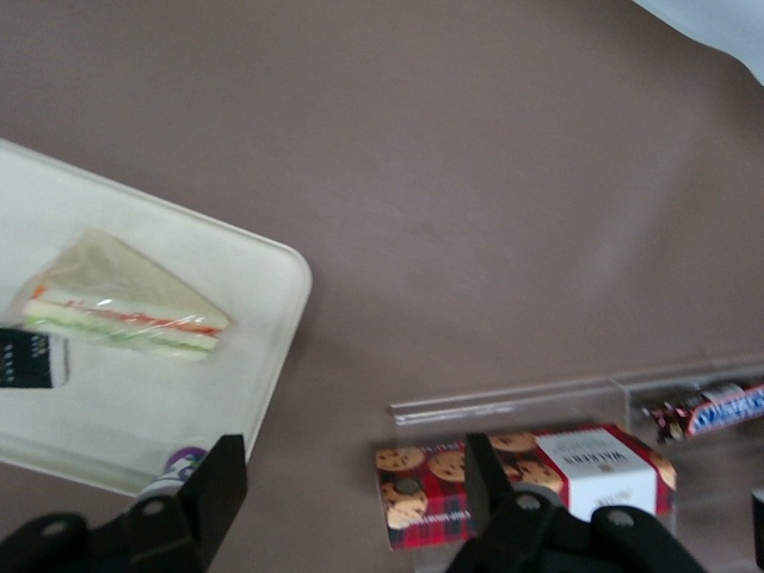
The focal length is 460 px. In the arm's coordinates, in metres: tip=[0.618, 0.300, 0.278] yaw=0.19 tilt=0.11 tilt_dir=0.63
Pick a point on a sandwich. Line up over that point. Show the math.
Sandwich: pixel (102, 293)
Going straight down, the gripper lands at: (348, 319)
Offset right in the image: about -0.221 m
Offset up in the image: about 0.031 m
Image right, in the arm's axes = (cos(yaw), sin(yaw)) = (cos(0.19), sin(0.19)) = (0.982, 0.189)
Image up, in the arm's axes = (-sin(yaw), cos(yaw)) = (-0.189, 0.982)
Move = offset right * image right + offset up * image up = -0.221 * (0.982, 0.189) + 0.031 * (-0.189, 0.982) = (-0.223, -0.011) m
Target = tip + move = (0.618, 0.300) + (-0.223, -0.011) = (0.395, 0.289) m
Distance to move = sqrt((-0.223)^2 + (-0.011)^2) = 0.223 m
Lined up to begin with (within 0.02 m)? 0.223 >= 0.02, so no
